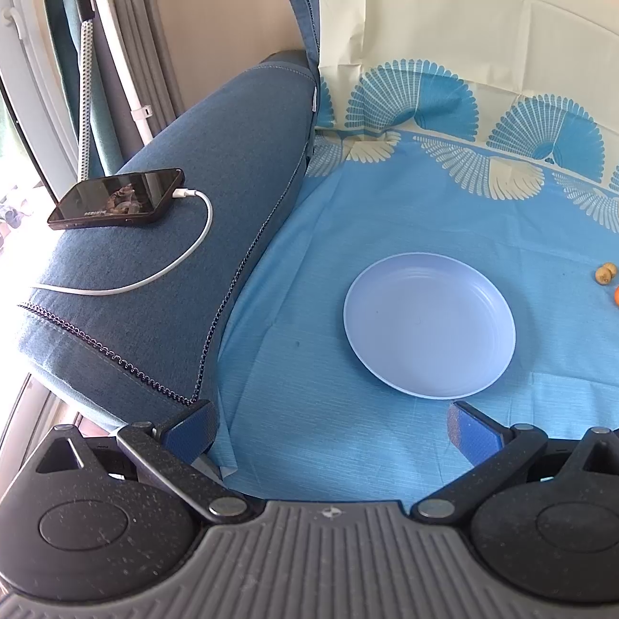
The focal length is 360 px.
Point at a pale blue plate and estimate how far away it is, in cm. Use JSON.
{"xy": [427, 323], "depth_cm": 38.8}
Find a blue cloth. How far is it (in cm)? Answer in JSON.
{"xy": [316, 428], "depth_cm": 32.7}
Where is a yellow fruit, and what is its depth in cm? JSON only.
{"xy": [602, 276], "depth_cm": 41.0}
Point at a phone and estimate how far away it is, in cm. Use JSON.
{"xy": [136, 198], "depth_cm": 28.1}
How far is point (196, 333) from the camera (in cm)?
32.1
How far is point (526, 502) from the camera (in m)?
0.056
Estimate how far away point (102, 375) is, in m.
0.219
